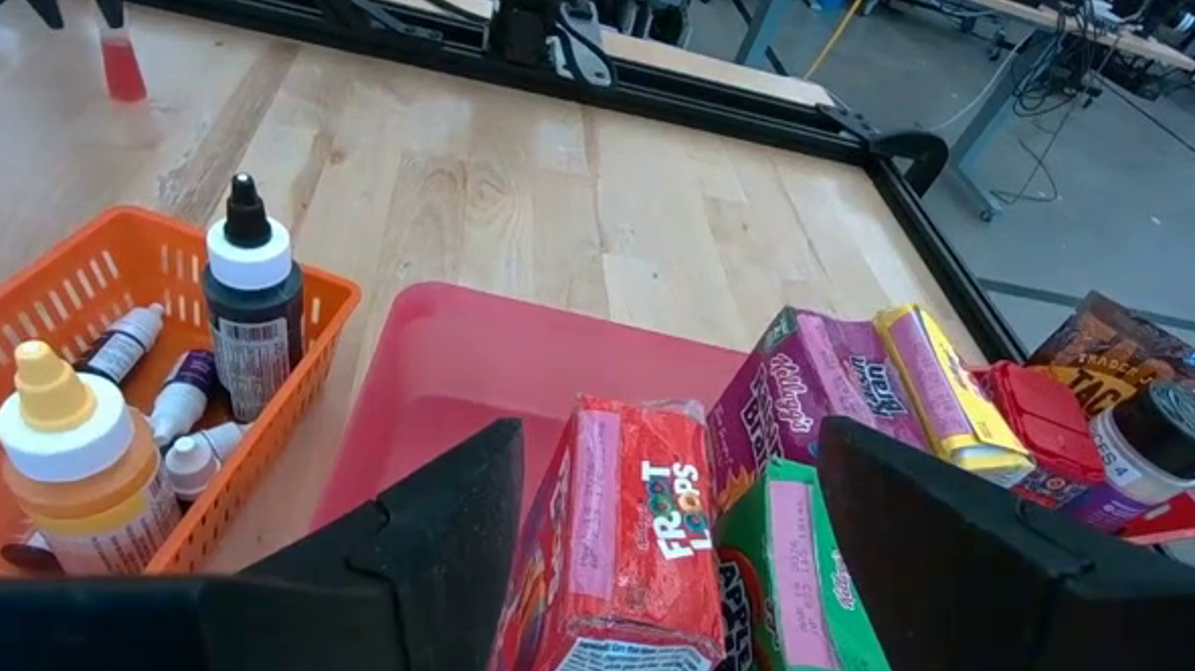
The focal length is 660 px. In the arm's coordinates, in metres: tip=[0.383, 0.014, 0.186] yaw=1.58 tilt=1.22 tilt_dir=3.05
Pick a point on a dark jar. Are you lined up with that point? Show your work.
Dark jar: at (1169, 439)
Where the gripper would land if lowered straight down: (578, 619)
Offset right in the image ≈ 0.279 m
Offset up in the image ≈ 0.120 m
Image right, in the arm's axes = (cos(yaw), sin(yaw)) = (cos(1.58), sin(1.58)) = (-0.009, 1.000)
Image up, in the arm's axes = (-sin(yaw), cos(yaw)) = (-1.000, -0.009)
Move = offset right × image right + offset up × image up = 0.279 × (-0.009, 1.000) + 0.120 × (-1.000, -0.009) = (-0.123, 0.278) m
New position = tip + move = (0.383, 0.014) + (-0.123, 0.278) = (0.260, 0.292) m
Distance to move = √((-0.123)² + 0.278²) = 0.304 m
Lined up (within 0.02 m)? 0.304 ≥ 0.02, so no
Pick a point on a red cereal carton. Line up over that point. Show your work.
Red cereal carton: at (633, 540)
Where the gripper would land if lowered straight down: (578, 619)
Offset right in the image ≈ 0.013 m
Offset up in the image ≈ 0.020 m
Image right, in the arm's axes = (cos(yaw), sin(yaw)) = (cos(1.58), sin(1.58)) = (-0.009, 1.000)
Image up, in the arm's axes = (-sin(yaw), cos(yaw)) = (-1.000, -0.009)
Move = offset right × image right + offset up × image up = 0.013 × (-0.009, 1.000) + 0.020 × (-1.000, -0.009) = (-0.020, 0.013) m
New position = tip + move = (0.383, 0.014) + (-0.020, 0.013) = (0.363, 0.027) m
Distance to move = √((-0.020)² + 0.013²) = 0.024 m
Lined up to begin with (within 0.02 m)? 0.024 ≥ 0.02, so no
